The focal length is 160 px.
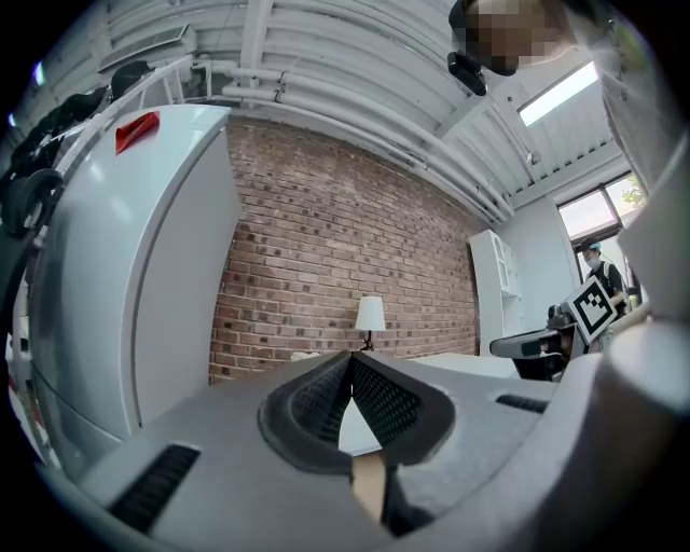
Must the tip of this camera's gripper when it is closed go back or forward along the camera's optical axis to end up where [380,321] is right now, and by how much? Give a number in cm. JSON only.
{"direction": "forward", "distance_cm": 67.7}

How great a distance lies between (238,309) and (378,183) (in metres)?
1.35

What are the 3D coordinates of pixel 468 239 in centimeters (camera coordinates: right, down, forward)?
(144.9, -40.5, 164.6)

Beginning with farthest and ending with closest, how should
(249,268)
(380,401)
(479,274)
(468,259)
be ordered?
(468,259), (479,274), (249,268), (380,401)

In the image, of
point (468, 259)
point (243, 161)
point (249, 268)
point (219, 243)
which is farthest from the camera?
point (468, 259)

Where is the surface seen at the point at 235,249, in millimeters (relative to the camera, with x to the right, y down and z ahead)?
(-579, -128, 753)

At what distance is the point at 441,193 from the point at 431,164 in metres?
0.42

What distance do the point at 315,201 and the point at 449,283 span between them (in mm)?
1288

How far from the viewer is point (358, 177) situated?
1188 millimetres

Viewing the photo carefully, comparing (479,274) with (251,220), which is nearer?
(251,220)

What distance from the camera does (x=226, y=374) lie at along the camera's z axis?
1.980 feet

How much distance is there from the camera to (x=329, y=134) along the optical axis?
1199 mm

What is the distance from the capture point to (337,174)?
111.7 cm

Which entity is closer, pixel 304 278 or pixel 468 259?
pixel 304 278

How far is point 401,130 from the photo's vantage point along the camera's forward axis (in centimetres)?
120.4

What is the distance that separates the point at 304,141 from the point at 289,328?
1.38 m

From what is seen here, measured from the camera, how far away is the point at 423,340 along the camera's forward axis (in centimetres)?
106.7

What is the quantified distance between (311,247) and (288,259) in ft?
0.48

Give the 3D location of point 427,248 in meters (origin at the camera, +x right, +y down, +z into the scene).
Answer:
(0.692, -0.217, 1.293)

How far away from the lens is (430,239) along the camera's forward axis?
1338 millimetres

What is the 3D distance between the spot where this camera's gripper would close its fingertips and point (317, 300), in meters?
0.77

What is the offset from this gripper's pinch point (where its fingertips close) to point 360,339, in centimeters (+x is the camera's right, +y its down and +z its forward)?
(7.5, 32.4, 79.0)

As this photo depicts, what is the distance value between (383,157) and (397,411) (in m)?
1.83

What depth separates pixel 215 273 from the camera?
566 mm

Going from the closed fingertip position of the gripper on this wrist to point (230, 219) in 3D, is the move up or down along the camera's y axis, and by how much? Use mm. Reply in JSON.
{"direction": "up", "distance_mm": 295}

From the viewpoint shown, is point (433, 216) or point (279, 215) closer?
point (279, 215)

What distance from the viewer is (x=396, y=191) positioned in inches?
51.85
